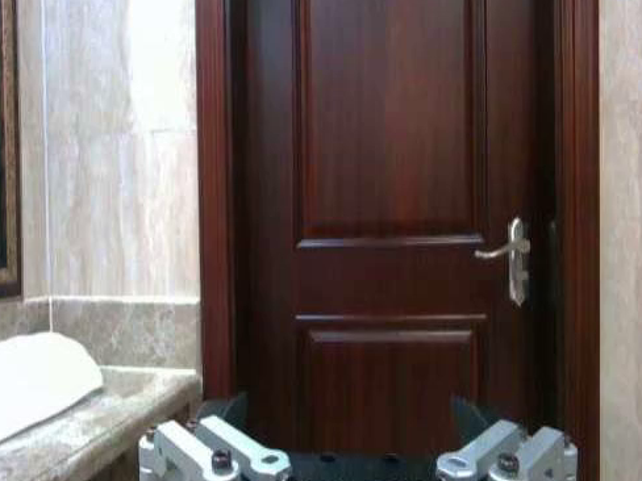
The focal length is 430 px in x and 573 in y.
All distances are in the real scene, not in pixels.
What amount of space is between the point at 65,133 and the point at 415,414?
95.3 cm

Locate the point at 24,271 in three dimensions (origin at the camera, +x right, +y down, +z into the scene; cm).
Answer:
(-65.4, 5.2, 94.3)

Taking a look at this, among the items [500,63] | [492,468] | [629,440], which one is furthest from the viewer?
[500,63]

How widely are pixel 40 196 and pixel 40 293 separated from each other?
0.554 feet

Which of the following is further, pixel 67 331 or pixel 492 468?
pixel 67 331

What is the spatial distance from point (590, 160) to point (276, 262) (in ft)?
2.231

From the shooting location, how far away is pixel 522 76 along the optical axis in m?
0.955

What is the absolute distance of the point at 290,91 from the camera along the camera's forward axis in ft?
3.390

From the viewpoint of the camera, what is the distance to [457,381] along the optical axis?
3.147 feet

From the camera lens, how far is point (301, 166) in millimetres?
1026

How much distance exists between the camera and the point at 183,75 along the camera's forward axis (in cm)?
98.2

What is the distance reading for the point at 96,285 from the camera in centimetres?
98.9

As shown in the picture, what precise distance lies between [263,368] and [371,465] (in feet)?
3.040

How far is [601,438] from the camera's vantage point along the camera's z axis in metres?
0.830

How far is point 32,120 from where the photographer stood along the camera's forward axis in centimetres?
98.4

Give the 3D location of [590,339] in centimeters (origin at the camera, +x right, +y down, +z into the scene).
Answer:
(52.2, 14.5, 81.2)

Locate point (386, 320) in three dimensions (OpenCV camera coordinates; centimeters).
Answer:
(15.1, 13.9, 98.7)

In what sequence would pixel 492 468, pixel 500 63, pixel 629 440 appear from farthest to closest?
pixel 500 63 → pixel 629 440 → pixel 492 468

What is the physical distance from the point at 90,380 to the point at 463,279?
0.788 metres

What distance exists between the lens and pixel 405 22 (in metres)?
0.998

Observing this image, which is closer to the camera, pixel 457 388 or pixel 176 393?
pixel 176 393

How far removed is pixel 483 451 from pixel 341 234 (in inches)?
34.69
